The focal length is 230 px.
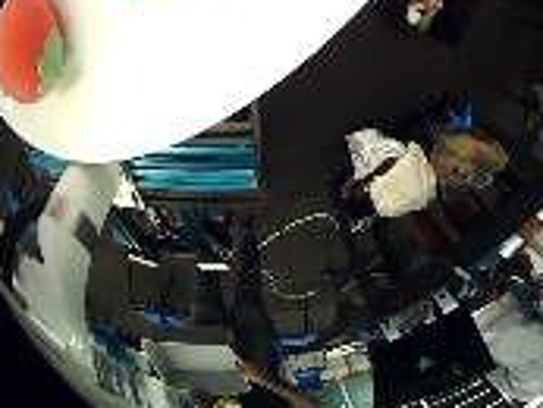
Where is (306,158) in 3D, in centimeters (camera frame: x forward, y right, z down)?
(124.7, 17.4, -23.1)

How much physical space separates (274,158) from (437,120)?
2.740 feet

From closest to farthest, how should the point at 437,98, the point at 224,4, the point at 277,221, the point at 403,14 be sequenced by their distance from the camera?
1. the point at 224,4
2. the point at 403,14
3. the point at 437,98
4. the point at 277,221

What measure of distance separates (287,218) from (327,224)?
1.159 feet

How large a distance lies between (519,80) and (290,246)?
212.3cm

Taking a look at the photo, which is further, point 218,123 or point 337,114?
point 337,114

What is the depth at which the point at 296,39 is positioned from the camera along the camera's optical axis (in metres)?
0.195

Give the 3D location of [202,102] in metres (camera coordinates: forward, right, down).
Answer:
(0.256, -0.082, -0.102)

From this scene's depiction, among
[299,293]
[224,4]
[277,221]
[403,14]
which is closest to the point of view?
[224,4]

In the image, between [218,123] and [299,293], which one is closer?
[218,123]

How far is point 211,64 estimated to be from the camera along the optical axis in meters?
0.222

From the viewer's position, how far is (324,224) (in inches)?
71.08

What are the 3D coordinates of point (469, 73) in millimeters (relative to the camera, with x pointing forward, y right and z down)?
(812, 1036, -618)

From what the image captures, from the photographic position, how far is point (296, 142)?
1.168m

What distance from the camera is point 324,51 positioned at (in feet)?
2.645

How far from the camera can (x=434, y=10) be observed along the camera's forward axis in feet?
1.876

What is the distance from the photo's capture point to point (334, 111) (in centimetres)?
102.3

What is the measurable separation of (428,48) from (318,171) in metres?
0.880

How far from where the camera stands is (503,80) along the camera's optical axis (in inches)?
32.15

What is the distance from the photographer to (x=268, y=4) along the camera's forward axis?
0.171 metres

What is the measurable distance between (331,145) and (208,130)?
93.3 cm

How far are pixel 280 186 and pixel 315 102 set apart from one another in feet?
1.841

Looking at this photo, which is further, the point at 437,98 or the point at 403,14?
the point at 437,98
